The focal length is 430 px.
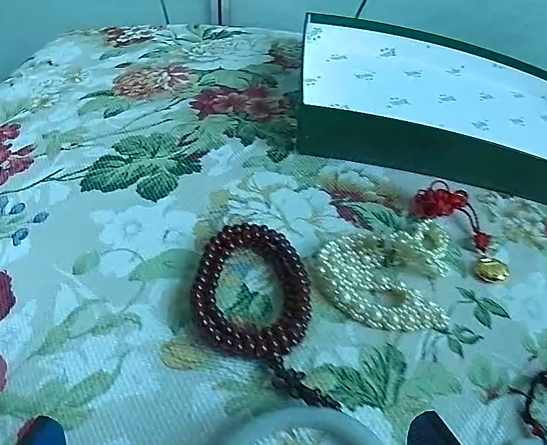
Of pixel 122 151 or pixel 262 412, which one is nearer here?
pixel 262 412

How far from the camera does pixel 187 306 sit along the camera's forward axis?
7.19 inches

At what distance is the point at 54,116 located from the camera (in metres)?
0.300

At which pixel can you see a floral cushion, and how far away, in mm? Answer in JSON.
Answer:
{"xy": [67, 268], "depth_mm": 195}

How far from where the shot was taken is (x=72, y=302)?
18.0 cm

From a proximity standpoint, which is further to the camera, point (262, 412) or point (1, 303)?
point (1, 303)

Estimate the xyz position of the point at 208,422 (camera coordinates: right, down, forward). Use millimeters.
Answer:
(-24, 75, 146)

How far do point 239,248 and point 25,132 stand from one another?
209mm

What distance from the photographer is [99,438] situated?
13.6 cm

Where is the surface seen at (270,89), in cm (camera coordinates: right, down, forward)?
(-0.1, -10.7, 33.1)

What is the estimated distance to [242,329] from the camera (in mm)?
167

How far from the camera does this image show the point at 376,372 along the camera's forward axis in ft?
0.543

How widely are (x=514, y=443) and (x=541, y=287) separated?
0.324 ft

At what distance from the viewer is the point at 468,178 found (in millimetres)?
261

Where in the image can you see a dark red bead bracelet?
[254, 289]

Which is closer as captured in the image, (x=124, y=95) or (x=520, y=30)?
(x=124, y=95)

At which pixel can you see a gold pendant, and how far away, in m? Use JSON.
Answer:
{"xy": [447, 206], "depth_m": 0.234}

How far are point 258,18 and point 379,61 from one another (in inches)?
6.75

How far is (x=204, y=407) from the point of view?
0.150 meters

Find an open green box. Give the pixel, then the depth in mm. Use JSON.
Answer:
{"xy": [475, 165], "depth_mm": 252}

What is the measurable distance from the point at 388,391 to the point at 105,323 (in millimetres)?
126
